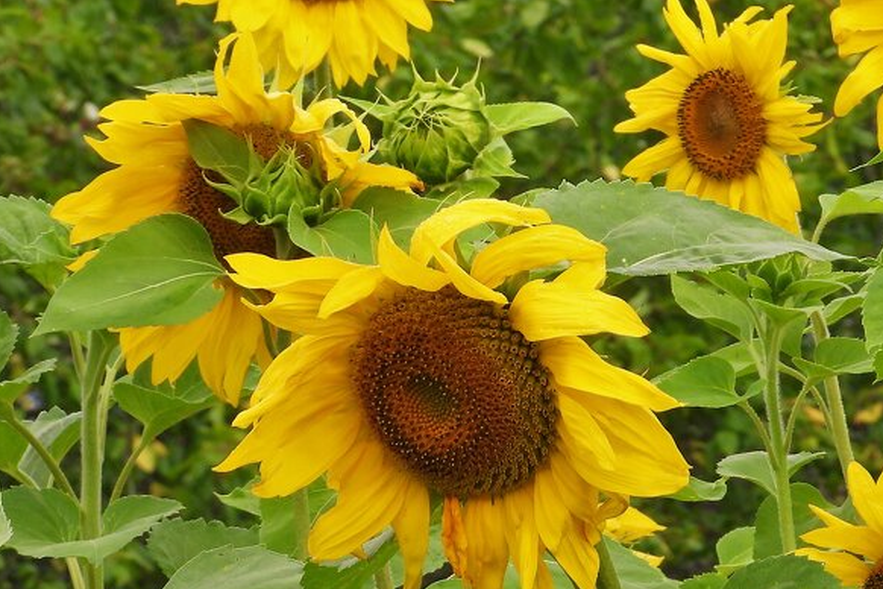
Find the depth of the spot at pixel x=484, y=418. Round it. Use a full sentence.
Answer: The distance from the camera to the spot at pixel x=484, y=418 comes out to 1.3 metres.
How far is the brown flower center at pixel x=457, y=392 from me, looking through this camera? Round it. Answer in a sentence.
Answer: Relative to the camera, the brown flower center at pixel x=457, y=392 sits at a depth of 1.3 metres.
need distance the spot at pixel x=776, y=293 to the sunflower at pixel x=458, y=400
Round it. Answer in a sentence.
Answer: The spot at pixel x=776, y=293 and the sunflower at pixel x=458, y=400 are 0.5 metres apart.
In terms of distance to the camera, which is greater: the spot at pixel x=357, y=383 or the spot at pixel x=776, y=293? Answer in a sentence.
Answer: Comparing the spot at pixel x=776, y=293 and the spot at pixel x=357, y=383, the more distant object is the spot at pixel x=776, y=293.
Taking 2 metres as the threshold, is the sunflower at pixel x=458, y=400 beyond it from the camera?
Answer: no
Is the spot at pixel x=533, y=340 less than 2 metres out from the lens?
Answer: yes
